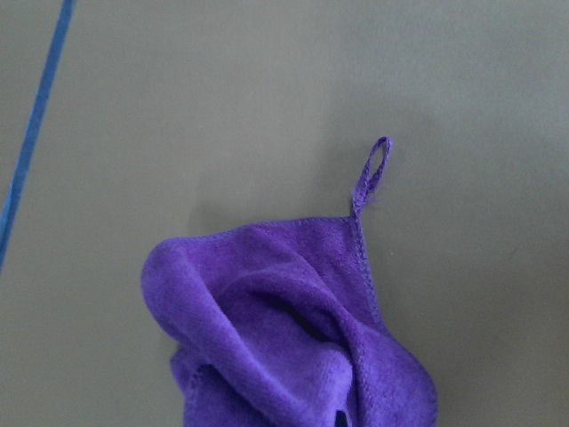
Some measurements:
Figure out whether point 140,26 or point 552,68 is nearer the camera.
point 552,68
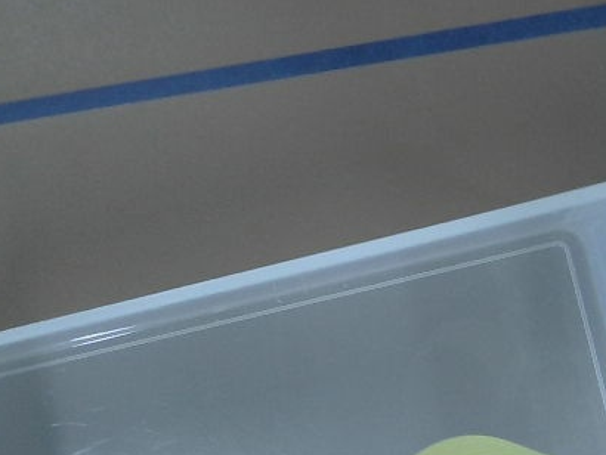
Figure out whether point 555,207 or point 430,136 is nearer the camera.
point 555,207
